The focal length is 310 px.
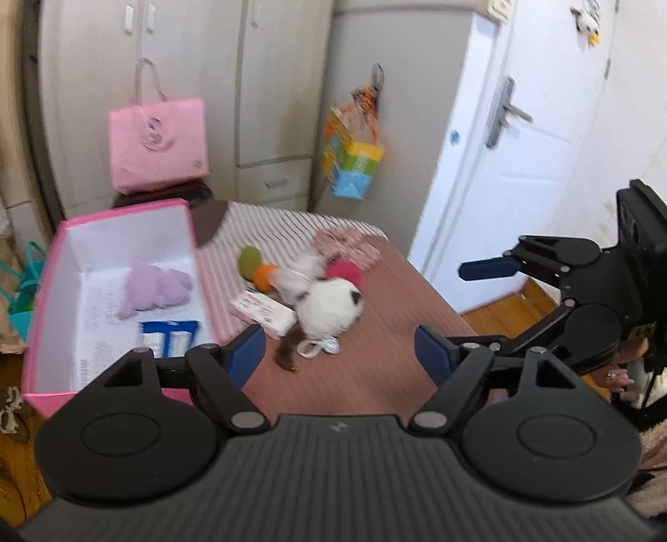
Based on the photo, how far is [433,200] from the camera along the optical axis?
82.3 centimetres

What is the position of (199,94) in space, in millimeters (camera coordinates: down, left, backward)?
(-543, 455, -867)

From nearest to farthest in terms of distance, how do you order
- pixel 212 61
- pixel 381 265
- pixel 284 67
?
pixel 381 265
pixel 212 61
pixel 284 67

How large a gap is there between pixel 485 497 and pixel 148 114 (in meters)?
1.040

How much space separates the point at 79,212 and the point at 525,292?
2.133 m

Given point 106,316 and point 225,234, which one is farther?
point 225,234

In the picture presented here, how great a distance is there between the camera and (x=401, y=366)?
0.377m

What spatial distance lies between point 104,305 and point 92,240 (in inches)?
3.90

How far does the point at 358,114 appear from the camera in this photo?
91.4 cm

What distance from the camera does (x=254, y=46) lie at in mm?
864

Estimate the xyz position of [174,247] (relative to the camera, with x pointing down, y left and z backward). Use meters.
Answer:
(-0.015, 0.253, -0.442)

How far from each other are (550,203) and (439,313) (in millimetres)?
1095

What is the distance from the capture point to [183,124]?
0.810 metres

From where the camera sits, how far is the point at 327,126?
3.356ft

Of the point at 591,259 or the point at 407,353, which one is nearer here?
the point at 591,259

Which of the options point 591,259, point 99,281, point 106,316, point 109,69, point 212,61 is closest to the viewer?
point 591,259

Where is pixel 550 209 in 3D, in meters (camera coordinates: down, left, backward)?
(-0.218, -0.987, -1.174)

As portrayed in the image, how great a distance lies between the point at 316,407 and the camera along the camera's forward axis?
1.037 feet

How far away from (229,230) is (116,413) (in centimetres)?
54.7

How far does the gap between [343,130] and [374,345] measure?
2.310 ft

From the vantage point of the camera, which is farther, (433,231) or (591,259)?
(433,231)

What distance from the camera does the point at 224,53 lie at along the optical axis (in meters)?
0.824

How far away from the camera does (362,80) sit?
0.938 meters
